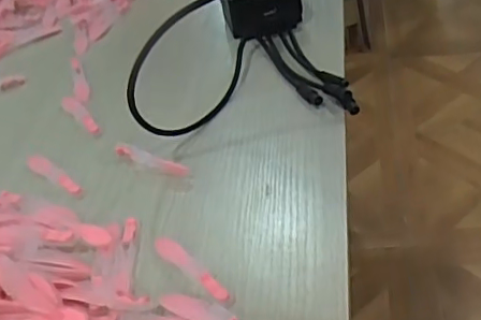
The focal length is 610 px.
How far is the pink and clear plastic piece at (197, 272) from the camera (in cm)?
40.1
